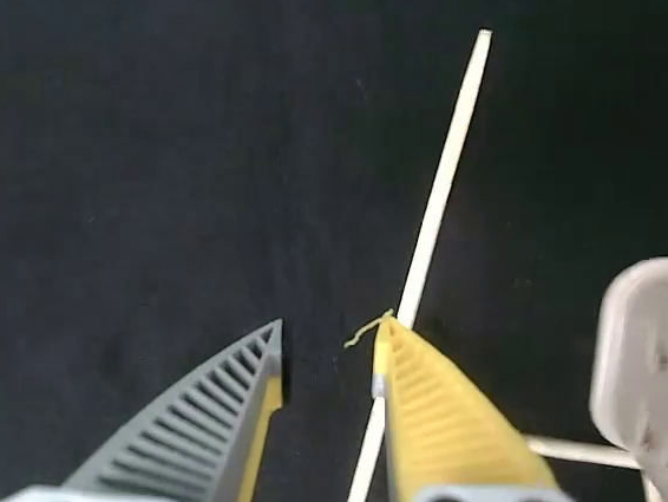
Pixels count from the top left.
- Estimate depth: the stick @ <439, 177>.
A. 9 cm
B. 18 cm
C. 39 cm
- B.
- From the camera's point of view, is the spot at pixel <200, 161> more than 30 cm away?
A. No
B. Yes
- A.
- Depth reading at the spot at pixel <650, 157>?
A. 37 cm
B. 18 cm
- B.
- The spot at pixel <136, 373> is further than the spot at pixel <200, 36> by how much?
A. 3 cm
B. 4 cm
- A.
- Tell me the distance between the spot at pixel <200, 36> and the stick @ <439, 177>.
A. 15 cm
B. 9 cm
C. 6 cm
- B.
- Let me check the distance from the spot at pixel <650, 157> to the spot at pixel <200, 161>.
A. 10 cm
B. 15 cm
- B.
- Give the 3D distance separating the spot at pixel <616, 278> and the spot at pixel <136, 373>.
A. 101 cm
B. 32 cm
C. 18 cm
D. 56 cm
- C.
